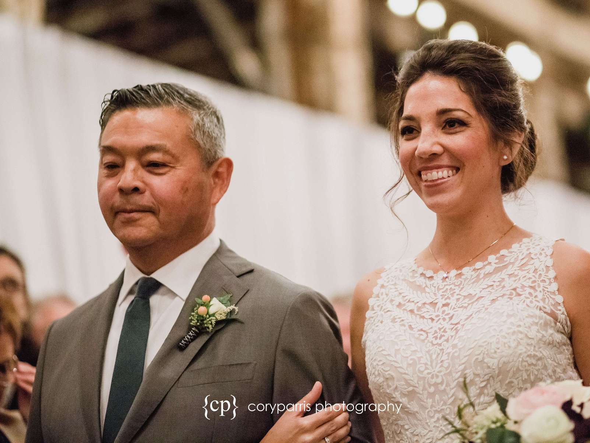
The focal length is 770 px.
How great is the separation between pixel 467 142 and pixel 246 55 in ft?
23.4

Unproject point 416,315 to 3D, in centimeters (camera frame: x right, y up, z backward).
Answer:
(39, -30, -248)

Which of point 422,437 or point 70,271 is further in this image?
point 70,271

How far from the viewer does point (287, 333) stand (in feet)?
7.46

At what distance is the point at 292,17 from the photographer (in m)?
7.61

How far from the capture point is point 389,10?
9513 millimetres

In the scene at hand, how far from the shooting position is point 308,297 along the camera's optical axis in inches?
92.8

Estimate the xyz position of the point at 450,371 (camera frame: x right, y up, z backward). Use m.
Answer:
(0.46, -0.45, -2.29)

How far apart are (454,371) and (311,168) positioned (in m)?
3.91

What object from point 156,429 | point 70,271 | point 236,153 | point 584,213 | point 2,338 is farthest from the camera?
point 584,213

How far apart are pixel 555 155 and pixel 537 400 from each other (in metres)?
8.92

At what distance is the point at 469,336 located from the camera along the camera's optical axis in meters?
2.28

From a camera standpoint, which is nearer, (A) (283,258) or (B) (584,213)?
(A) (283,258)

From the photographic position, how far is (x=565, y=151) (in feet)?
48.0

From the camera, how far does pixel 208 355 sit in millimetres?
2280

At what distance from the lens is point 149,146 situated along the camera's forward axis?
238cm

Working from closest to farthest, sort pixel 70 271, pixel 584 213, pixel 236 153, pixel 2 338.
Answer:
pixel 2 338, pixel 70 271, pixel 236 153, pixel 584 213

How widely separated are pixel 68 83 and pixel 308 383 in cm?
273

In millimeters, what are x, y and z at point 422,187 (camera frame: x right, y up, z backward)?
(408, 108, -2451)

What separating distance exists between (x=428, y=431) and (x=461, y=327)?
1.09ft

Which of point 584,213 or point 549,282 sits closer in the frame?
point 549,282

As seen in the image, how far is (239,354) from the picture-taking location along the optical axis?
2267mm

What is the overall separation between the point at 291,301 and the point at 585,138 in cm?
1068
